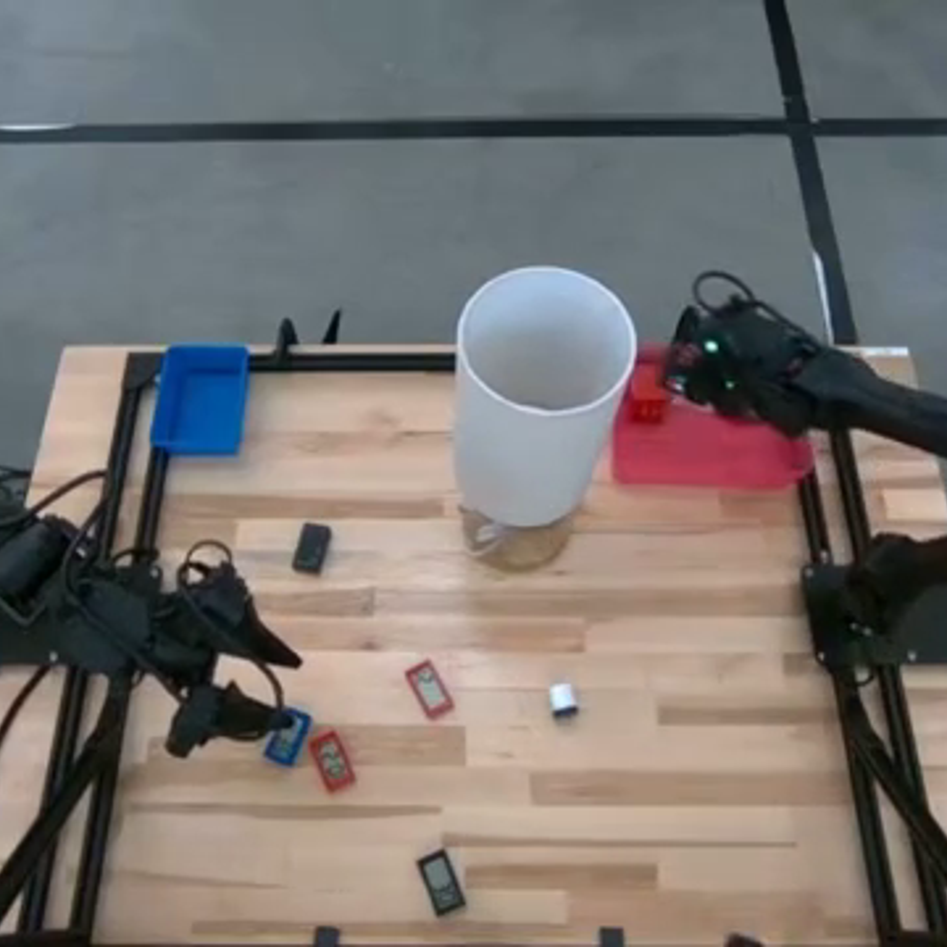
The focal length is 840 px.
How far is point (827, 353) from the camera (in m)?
0.805
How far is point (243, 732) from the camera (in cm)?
70.3
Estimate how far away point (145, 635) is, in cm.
67.7
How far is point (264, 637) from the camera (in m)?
0.769
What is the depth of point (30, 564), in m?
0.655
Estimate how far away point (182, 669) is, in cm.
69.3
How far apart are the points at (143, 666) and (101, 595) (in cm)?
10.7
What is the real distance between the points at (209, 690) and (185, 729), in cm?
3.5
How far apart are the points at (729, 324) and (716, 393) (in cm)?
14.5
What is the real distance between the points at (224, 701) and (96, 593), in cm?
13.9
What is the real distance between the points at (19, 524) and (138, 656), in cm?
14.0
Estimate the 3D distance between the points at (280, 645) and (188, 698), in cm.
12.8
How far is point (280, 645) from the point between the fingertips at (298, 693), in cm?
4.8
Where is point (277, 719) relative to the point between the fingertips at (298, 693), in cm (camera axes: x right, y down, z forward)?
-0.8, 1.0, -4.7
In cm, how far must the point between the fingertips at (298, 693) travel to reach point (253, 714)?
6.6
